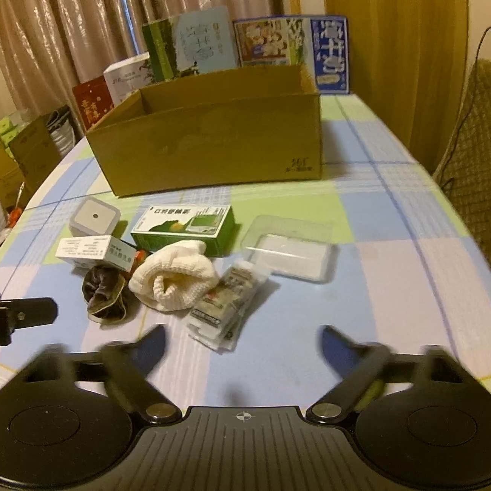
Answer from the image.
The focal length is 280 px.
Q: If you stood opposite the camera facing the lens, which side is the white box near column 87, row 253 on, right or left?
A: right
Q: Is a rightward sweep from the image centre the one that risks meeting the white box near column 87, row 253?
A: no
